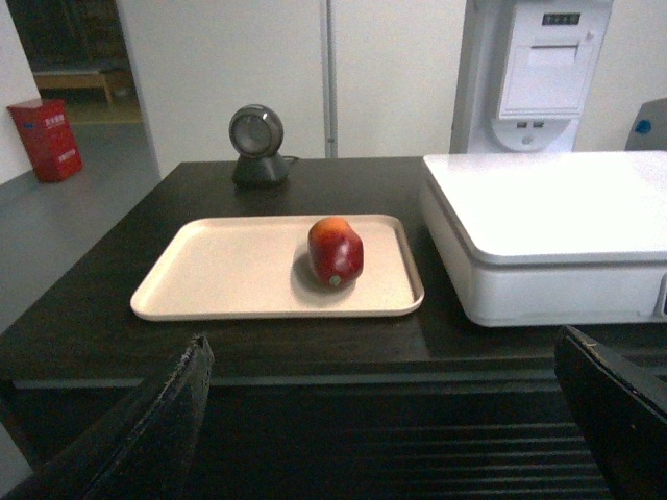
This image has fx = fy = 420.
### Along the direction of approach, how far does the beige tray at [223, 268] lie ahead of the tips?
about 352 mm

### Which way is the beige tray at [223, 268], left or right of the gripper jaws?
left

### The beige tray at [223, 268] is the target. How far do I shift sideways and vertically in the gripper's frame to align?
148 mm to the left, 194 mm down

